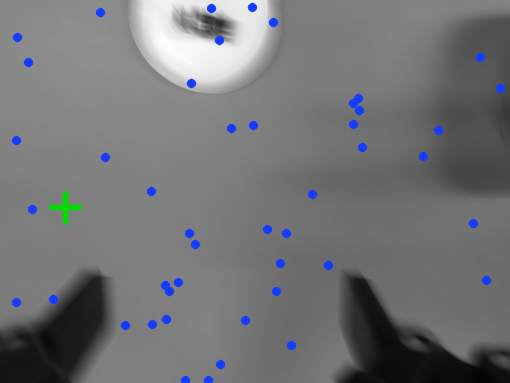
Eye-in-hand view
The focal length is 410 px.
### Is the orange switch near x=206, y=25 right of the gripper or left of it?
left

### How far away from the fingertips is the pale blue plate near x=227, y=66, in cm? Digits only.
43.0

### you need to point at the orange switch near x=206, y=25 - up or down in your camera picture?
up

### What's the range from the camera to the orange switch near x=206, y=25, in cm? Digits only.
51.9

